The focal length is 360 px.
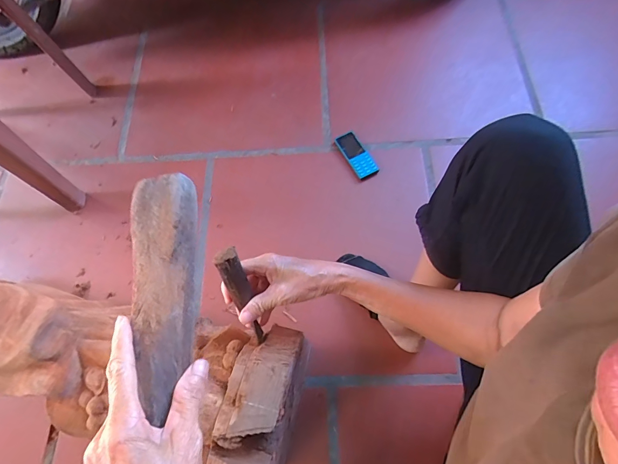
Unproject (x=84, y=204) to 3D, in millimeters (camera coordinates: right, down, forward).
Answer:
(-530, -66, 844)

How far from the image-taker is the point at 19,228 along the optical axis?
32.58 inches

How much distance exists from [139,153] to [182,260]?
2.457ft

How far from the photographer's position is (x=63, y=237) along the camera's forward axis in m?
0.82

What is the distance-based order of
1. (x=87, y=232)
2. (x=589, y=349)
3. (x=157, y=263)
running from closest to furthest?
(x=589, y=349), (x=157, y=263), (x=87, y=232)

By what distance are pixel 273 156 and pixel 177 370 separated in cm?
65.2

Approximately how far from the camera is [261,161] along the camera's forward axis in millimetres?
863

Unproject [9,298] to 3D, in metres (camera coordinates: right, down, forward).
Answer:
(-0.424, 0.094, 0.507)

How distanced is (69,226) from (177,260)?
684 millimetres

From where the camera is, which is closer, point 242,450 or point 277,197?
point 242,450

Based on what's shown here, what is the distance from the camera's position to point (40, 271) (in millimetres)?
795

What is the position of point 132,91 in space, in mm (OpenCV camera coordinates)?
(-475, -377, 962)

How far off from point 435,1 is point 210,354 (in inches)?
47.25

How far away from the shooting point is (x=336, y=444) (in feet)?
2.11

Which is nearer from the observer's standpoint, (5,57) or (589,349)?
(589,349)

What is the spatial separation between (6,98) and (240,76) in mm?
641

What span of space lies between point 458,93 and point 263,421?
87.6 cm

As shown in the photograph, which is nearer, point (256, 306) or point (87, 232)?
point (256, 306)

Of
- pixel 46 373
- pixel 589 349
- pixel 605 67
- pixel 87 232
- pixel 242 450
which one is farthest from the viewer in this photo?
pixel 605 67

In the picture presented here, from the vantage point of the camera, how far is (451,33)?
3.366 feet

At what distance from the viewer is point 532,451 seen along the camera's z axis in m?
0.25

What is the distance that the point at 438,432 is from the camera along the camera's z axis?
0.65 m

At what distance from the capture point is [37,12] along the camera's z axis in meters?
0.95
